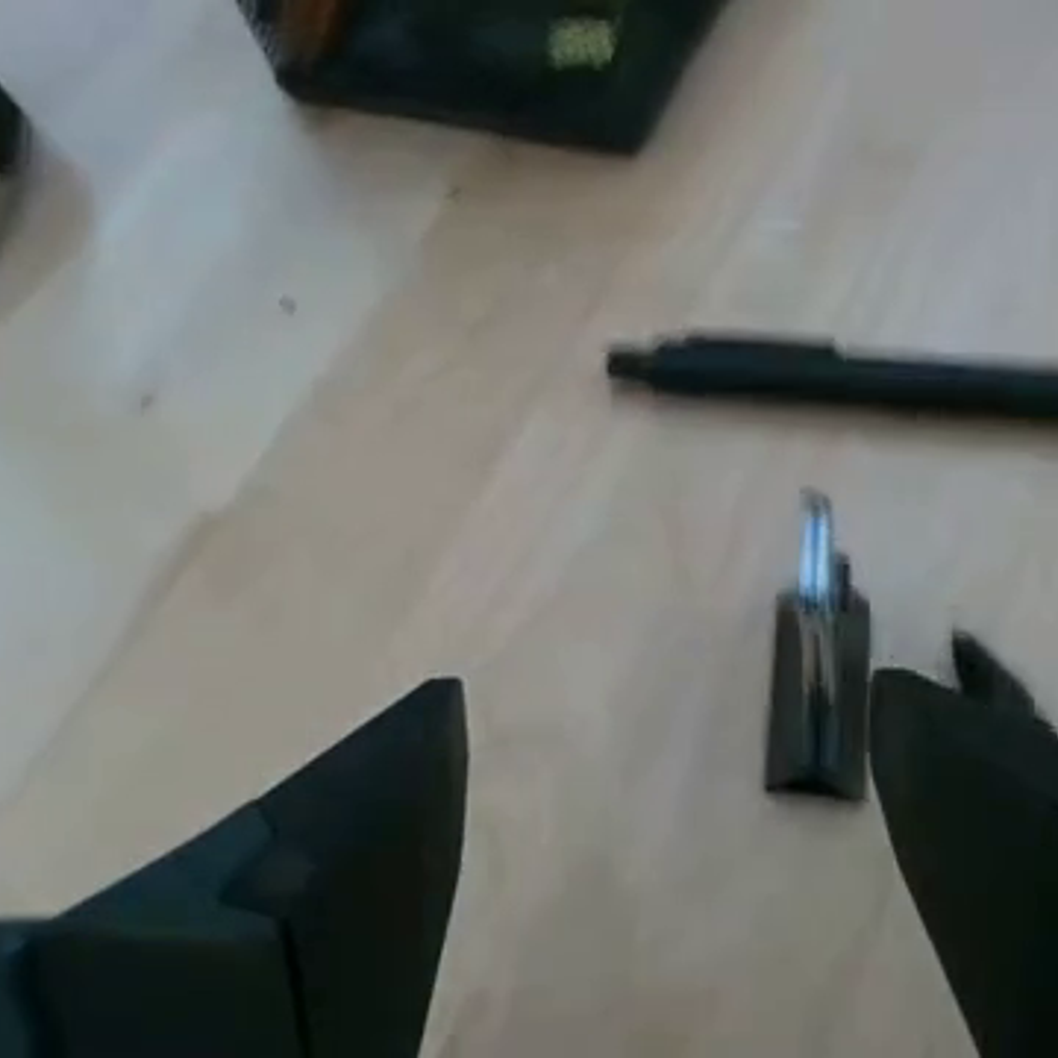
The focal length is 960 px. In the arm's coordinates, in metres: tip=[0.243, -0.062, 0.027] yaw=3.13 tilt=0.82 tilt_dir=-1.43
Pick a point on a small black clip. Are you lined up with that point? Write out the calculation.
Small black clip: at (815, 674)
Going straight down, the gripper lands at: (681, 784)
Error right in the image ≈ 0.022 m
Error up in the image ≈ 0.014 m
Image right, in the arm's axes = (cos(yaw), sin(yaw)) = (cos(3.13), sin(3.13)) = (-1.000, 0.012)
Image up, in the arm's axes = (-sin(yaw), cos(yaw)) = (-0.012, -1.000)
Move = error right × image right + error up × image up = 0.022 × (-1.000, 0.012) + 0.014 × (-0.012, -1.000) = (-0.022, -0.014) m
New position = tip + move = (0.243, -0.062) + (-0.022, -0.014) = (0.221, -0.076) m
Length of the move = √((-0.022)² + (-0.014)²) = 0.026 m
Lined up (within 0.02 m)? 0.026 ≥ 0.02, so no
